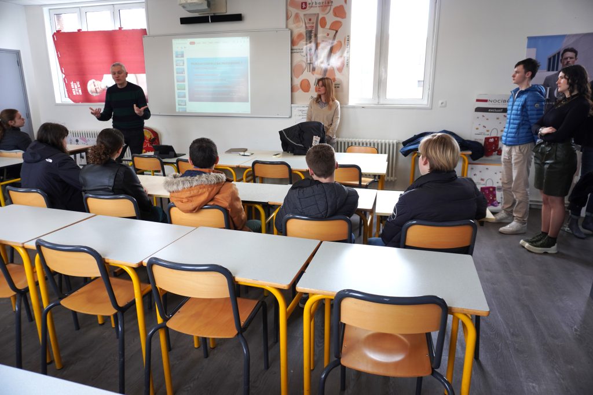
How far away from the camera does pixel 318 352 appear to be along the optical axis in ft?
7.26

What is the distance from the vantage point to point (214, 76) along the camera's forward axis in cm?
596

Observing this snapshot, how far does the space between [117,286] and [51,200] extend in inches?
50.6

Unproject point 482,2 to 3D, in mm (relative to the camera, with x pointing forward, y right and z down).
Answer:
(4711, 2211, -2331)

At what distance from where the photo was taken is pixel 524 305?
2.72 metres

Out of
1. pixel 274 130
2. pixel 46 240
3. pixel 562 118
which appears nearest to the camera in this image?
pixel 46 240

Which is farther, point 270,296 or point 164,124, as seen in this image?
point 164,124

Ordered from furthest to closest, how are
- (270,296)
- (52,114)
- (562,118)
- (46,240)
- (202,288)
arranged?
(52,114)
(562,118)
(270,296)
(46,240)
(202,288)

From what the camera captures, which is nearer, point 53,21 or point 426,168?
point 426,168

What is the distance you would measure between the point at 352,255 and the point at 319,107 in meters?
3.68

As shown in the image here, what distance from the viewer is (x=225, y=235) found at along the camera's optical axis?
207 cm

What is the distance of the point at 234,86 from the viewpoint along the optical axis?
5910 mm

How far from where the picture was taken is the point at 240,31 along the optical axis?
563 centimetres

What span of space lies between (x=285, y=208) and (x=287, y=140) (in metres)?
2.36

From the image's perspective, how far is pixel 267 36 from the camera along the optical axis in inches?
217

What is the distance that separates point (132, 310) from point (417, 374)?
194 cm

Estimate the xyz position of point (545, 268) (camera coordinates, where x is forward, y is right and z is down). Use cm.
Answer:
(328, 207, 59)

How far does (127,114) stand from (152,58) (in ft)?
4.95

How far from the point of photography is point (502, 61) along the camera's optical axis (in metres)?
4.80

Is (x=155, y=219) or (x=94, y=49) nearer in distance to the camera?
(x=155, y=219)

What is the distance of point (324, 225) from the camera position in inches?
84.4

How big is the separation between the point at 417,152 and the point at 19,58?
266 inches

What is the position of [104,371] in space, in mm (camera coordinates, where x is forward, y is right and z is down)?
(2061, -1000, 908)
